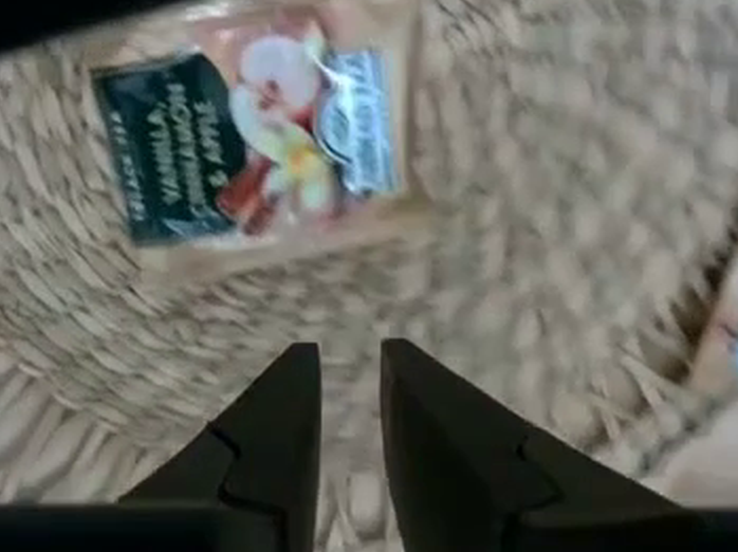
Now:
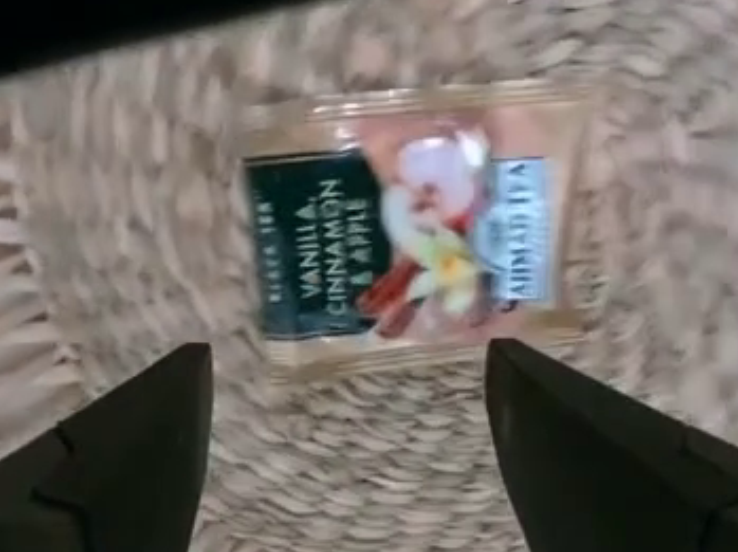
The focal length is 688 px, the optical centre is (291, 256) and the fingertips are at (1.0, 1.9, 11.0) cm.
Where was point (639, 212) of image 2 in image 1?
[482, 98]
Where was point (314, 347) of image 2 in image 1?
[185, 252]
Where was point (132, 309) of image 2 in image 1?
[2, 230]
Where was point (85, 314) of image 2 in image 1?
out of view
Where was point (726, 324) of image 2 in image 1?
[579, 201]
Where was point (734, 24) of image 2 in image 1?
out of view
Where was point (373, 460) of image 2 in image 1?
[261, 359]
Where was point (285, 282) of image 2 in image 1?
[146, 190]
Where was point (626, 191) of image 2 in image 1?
[467, 78]
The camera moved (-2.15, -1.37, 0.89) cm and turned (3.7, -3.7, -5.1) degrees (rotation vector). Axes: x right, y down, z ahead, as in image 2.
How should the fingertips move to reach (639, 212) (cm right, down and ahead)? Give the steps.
In image 1: (482, 98)
Lens distortion: small
With the camera's turn undone = (482, 98) rotated by (-3.7, 3.7, 5.1) degrees = (540, 161)
Disparity in x = 540 - 639 = -99 px
Pixels from centre = 540 - 291 = 249 px
Depth = (focal length · move right - pixels from centre · move ahead) / disparity = (688 · (-2.15) - 249 · 0.89) / (-99) = (-1479.2 - 221.61) / (-99) = -1700.81 / (-99) = 17.2 cm
Right of the camera = (x - centre x) · depth / focal length = (639 - 291) · 17.2 / 688 = 8.7 cm
Down from the camera = (y - centre y) · depth / focal length = (212 - 256) · 17.2 / 688 = -1.1 cm
From the fingertips = (right, down, depth) - fingertips = (8.7, -1.1, 17.2) - (1.0, 1.9, 11.0) = (7.7, -3.0, 6.2) cm
If I closed now, would that point be between the fingertips? no
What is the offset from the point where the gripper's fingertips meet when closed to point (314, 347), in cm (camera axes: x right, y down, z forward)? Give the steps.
In image 1: (185, 252)
Lens distortion: small
With the camera's turn undone = (185, 252) rotated by (-3.7, 3.7, 5.1) degrees = (229, 289)
Disparity in x = 229 - 314 = -85 px
Pixels from centre = 229 - 291 = -62 px
Depth = (focal length · move right - pixels from centre · move ahead) / disparity = (688 · (-2.15) - (-62) · 0.89) / (-85) = (-1479.2 - (-55.18)) / (-85) = -1424.02 / (-85) = 16.8 cm
Right of the camera = (x - centre x) · depth / focal length = (314 - 291) · 16.8 / 688 = 0.6 cm
Down from the camera = (y - centre y) · depth / focal length = (347 - 256) · 16.8 / 688 = 2.2 cm
From the fingertips = (right, down, depth) - fingertips = (0.6, 2.2, 16.8) - (1.0, 1.9, 11.0) = (-0.4, 0.3, 5.8) cm
If I closed now, would that point be between the fingertips? no
